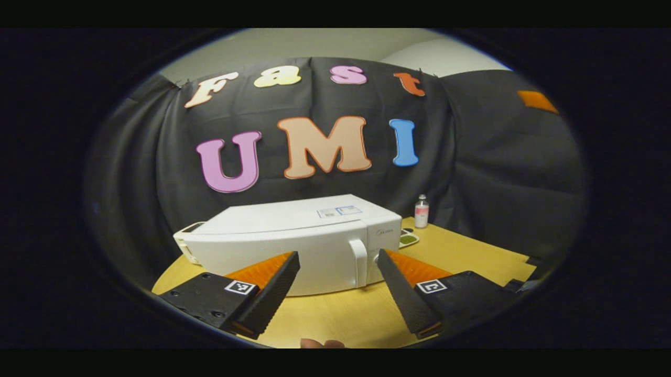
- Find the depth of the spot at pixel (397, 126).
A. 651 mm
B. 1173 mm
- A
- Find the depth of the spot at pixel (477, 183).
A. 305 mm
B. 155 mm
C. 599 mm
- C
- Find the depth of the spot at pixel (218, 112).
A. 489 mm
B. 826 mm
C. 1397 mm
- A
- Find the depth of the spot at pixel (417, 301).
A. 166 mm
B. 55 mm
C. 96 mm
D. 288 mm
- B
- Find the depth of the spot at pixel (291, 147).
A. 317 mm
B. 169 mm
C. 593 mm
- C
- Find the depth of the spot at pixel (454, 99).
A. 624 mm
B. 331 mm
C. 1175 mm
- A
